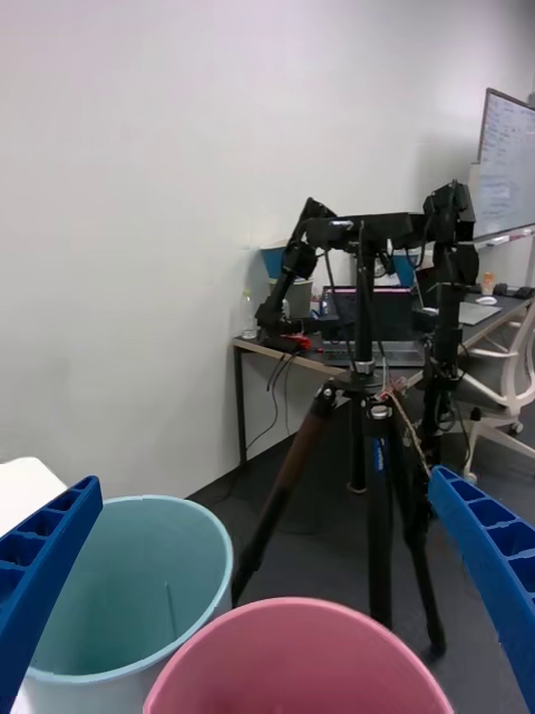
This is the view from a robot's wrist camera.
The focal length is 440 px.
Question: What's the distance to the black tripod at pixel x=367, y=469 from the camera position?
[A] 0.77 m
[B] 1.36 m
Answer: A

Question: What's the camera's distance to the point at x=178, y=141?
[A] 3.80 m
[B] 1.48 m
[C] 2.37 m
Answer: B

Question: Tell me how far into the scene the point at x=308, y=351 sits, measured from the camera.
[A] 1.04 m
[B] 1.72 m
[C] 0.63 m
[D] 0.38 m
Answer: B

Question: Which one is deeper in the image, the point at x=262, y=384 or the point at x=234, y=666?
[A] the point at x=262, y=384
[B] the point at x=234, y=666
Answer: A

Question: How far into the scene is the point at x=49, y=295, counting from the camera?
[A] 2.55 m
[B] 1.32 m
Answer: B

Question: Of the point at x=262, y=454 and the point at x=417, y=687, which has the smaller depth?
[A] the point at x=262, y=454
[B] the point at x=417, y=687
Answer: B

